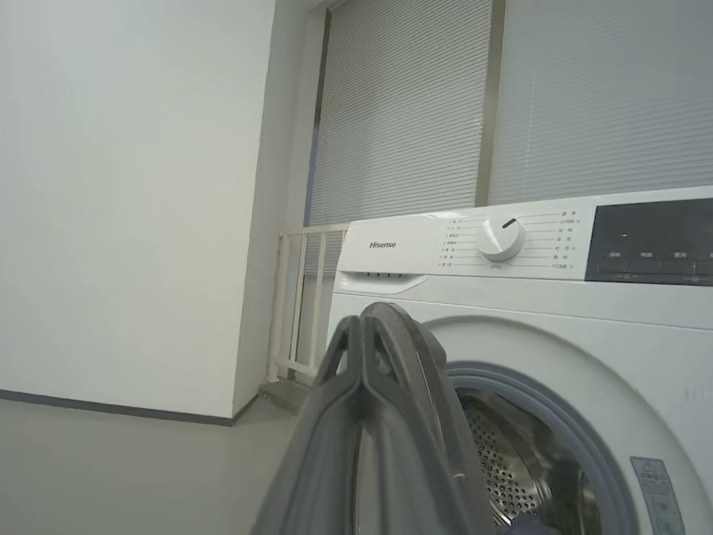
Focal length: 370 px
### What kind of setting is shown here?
It is an indoor corner with a pale floor, a plain wall and tall windows.

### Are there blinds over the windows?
Yes, there are.

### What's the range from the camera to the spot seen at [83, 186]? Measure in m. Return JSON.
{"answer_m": 1.45}

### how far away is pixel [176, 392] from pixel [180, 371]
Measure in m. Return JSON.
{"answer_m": 0.09}

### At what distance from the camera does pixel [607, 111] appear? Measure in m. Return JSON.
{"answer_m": 1.07}

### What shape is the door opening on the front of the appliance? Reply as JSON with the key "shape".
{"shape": "round"}

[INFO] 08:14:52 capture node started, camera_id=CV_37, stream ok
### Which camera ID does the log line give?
CV_37

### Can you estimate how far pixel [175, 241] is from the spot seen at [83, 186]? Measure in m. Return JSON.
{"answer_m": 0.44}

